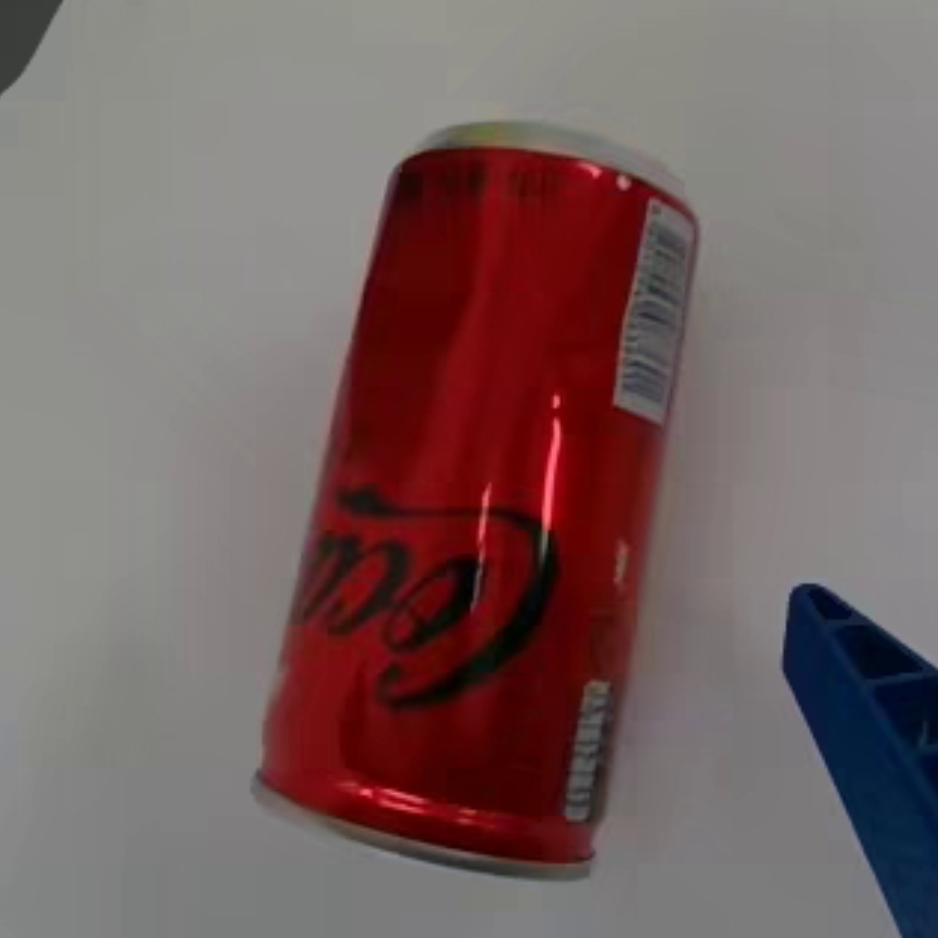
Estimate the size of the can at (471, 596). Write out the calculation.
Physical span: about 10.2 cm
Edges: (415, 854), (573, 135)
Span in the image = sqrt((573 - 415)^2 + (854 - 135)^2) = 736 px
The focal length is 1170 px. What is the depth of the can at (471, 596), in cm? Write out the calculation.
Depth = focal length * physical span / span in the image = 1170 * 10.2 / 736 = 16.2 cm
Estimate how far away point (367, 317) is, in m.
0.181
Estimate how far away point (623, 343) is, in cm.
17.0
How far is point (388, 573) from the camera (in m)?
0.162
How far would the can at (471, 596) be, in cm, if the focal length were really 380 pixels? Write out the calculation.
Depth = focal length * physical span / span in the image = 380 * 10.2 / 736 = 5.3 cm
